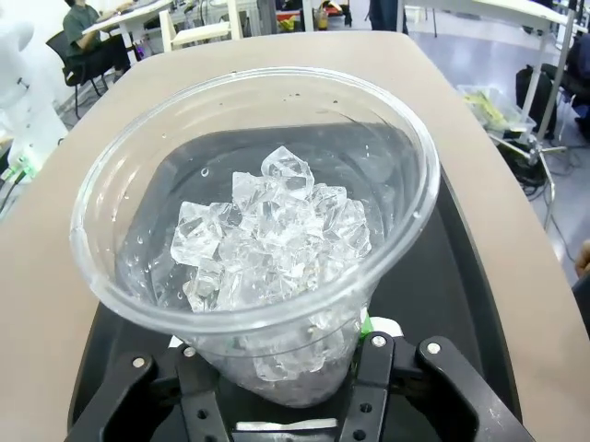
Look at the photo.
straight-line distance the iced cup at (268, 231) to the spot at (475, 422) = 83 mm
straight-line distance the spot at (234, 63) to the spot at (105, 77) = 2364 mm
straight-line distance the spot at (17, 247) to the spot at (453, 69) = 3087 mm
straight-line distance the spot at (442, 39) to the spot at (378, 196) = 4043 mm
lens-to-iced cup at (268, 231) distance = 107 mm
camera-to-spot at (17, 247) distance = 280 mm
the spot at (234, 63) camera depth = 530 mm
